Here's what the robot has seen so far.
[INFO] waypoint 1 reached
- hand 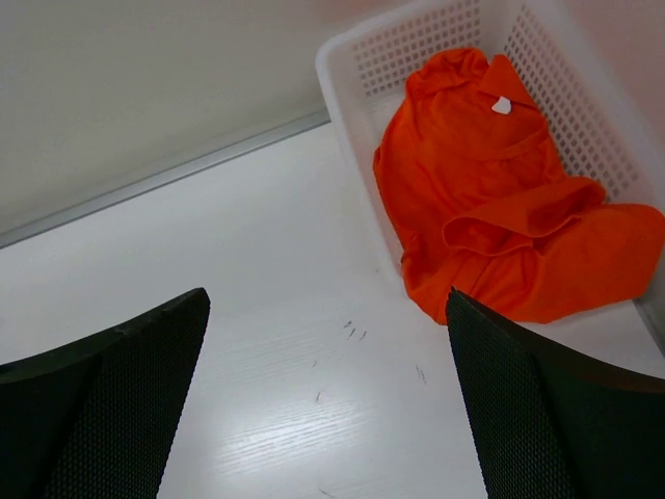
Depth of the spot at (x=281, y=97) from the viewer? ~0.572 m
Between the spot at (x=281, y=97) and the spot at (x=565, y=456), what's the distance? ~0.573 m
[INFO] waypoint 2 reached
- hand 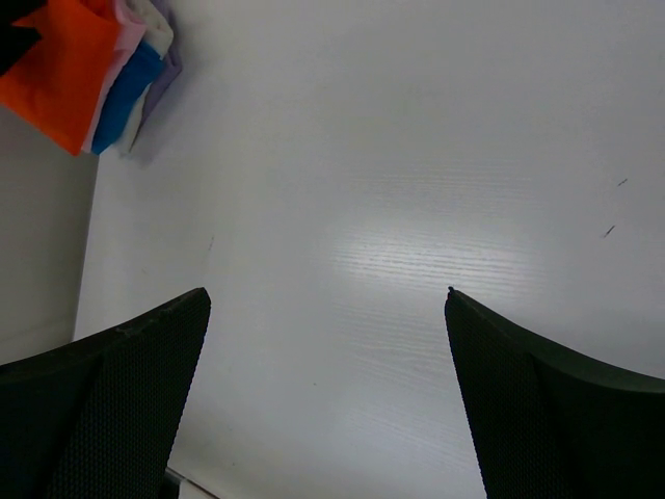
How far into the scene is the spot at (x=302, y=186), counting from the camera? ~0.454 m
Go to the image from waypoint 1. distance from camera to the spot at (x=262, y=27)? ~0.466 m
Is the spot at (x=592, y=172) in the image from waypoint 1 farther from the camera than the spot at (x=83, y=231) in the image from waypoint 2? no
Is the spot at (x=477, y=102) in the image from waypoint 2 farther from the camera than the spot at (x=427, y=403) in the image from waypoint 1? no
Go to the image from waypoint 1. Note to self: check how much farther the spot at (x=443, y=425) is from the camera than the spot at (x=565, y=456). ~0.351 m
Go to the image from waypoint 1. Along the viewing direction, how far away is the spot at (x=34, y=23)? ~0.395 m
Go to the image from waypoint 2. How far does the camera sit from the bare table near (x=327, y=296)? ~0.422 m
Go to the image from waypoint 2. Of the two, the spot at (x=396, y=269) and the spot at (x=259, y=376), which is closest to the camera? the spot at (x=396, y=269)
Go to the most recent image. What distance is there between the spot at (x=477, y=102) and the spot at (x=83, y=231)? ~0.714 m
